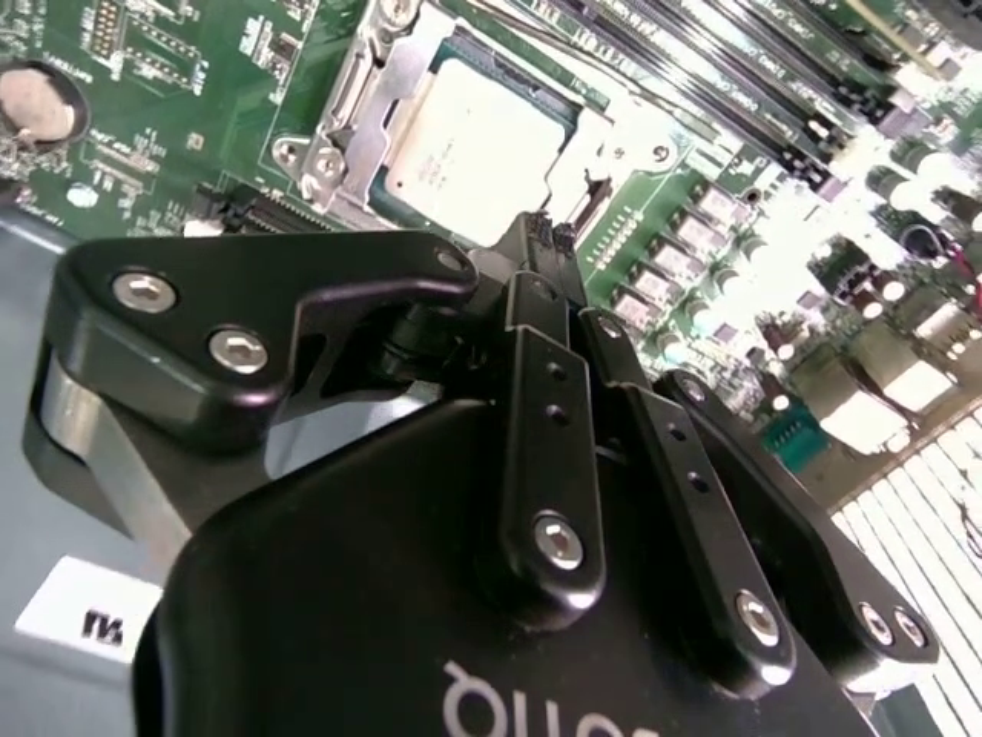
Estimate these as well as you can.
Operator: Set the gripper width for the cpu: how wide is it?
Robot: roughly 0.043 metres
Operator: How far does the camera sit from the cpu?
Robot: roughly 0.171 metres
